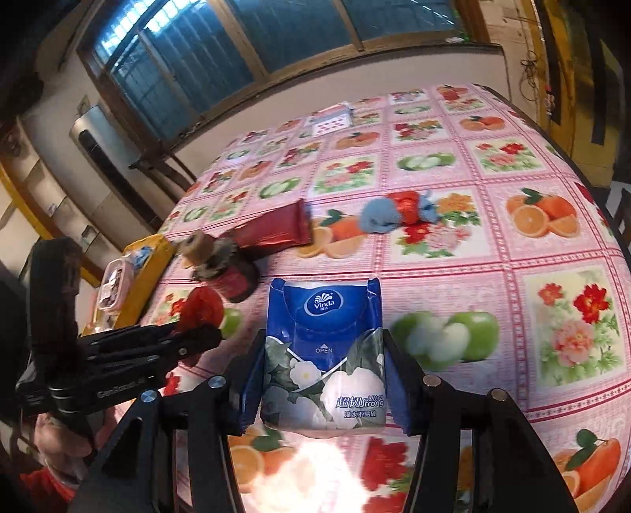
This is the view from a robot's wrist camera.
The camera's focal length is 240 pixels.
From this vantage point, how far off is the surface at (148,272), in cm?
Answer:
37.1
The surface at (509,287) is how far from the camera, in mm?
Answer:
154
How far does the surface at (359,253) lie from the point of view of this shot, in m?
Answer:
0.246
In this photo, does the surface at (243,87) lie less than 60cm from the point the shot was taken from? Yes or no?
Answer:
no
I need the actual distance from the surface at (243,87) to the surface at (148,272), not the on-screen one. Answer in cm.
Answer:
158.5
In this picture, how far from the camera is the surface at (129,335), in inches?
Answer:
6.1
